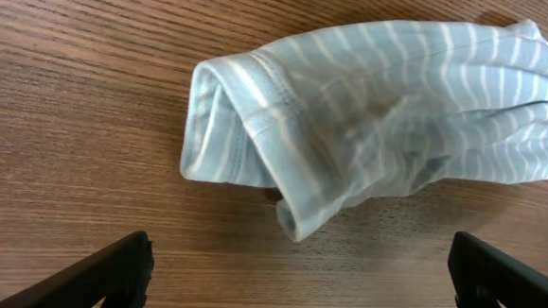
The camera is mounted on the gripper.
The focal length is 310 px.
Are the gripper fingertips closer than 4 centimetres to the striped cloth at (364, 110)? No.
